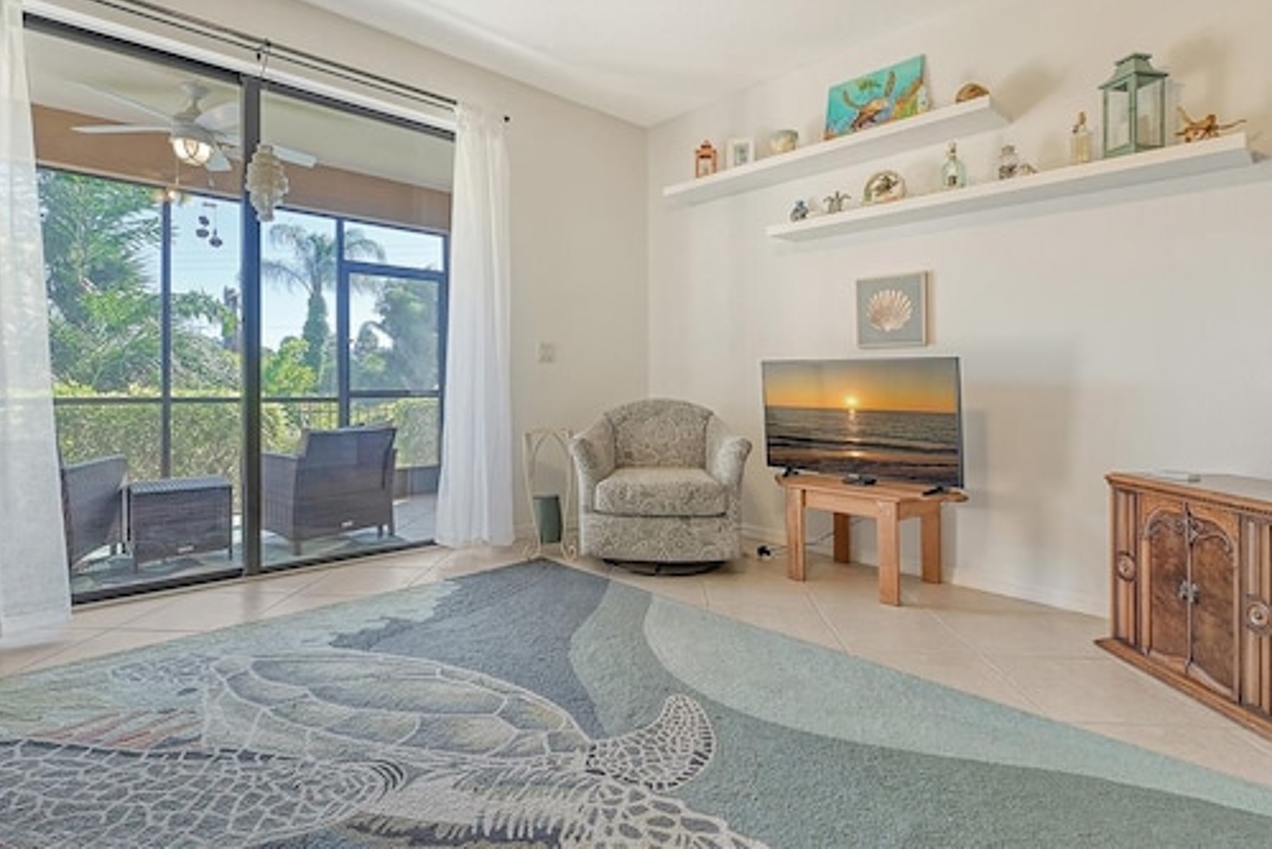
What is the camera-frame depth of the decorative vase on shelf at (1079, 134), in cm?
266.0
